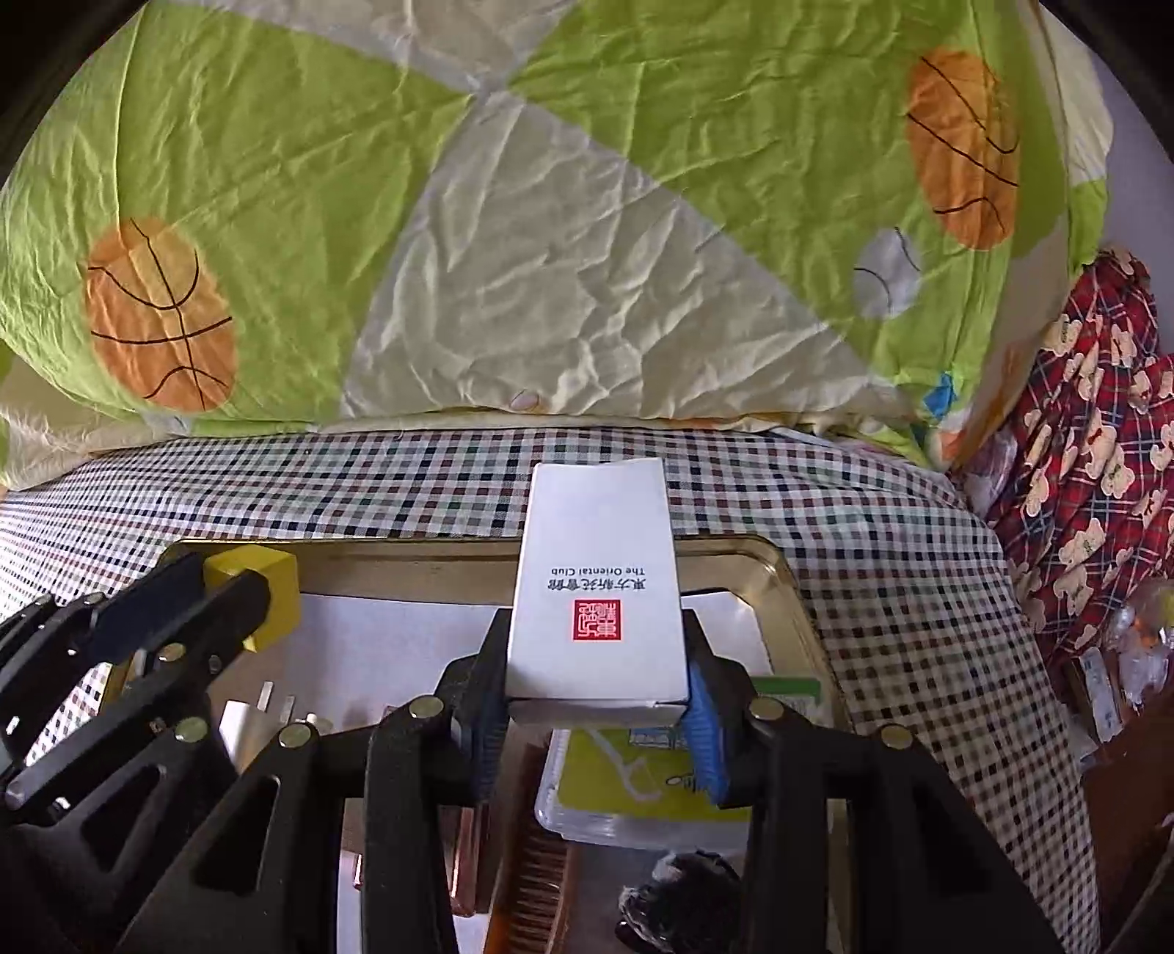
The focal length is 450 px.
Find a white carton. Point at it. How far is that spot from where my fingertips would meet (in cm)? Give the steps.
Where the fingertips would meet: pixel (595, 629), depth ≈ 12.9 cm
White carton: pixel (596, 643), depth ≈ 9.9 cm
Ahead = object depth - fingertip depth = 9.9 - 12.9 = -3.0 cm
Right of the fingertips ≈ 0.0 cm
Down from the fingertips ≈ -0.5 cm
Total distance = √(ahead² + right² + down²) = √((-3.0)² + 0.0² + (-0.5)²) = 3.0 cm
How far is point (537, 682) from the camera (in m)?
0.093
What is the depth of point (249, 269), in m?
0.174
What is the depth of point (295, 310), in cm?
20.0
